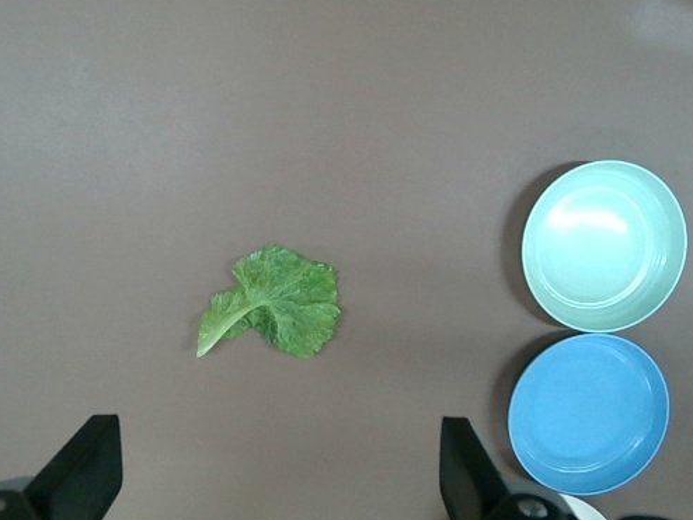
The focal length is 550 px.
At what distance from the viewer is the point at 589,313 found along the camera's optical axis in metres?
0.659

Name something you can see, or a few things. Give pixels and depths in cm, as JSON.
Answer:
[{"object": "lettuce", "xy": [274, 304], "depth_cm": 60.7}]

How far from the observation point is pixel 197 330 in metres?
0.612

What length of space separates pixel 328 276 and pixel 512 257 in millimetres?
219

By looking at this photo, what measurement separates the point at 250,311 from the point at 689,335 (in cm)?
53.8

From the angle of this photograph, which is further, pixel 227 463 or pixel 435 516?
pixel 435 516

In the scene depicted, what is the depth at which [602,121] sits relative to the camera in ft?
2.116

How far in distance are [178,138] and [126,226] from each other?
11.3 centimetres

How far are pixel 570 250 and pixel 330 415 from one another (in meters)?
0.342

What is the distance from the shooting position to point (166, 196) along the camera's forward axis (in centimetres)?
58.9

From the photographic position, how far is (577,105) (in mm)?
639

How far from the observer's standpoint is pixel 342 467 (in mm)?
657

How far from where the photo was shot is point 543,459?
0.678 metres

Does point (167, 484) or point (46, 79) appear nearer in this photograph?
point (46, 79)

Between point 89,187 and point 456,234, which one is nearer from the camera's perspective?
point 89,187

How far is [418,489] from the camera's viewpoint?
0.673 meters

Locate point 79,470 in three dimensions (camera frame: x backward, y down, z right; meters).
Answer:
(-0.123, 0.049, -0.062)

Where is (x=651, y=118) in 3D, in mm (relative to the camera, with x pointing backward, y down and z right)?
(-653, -167, 359)
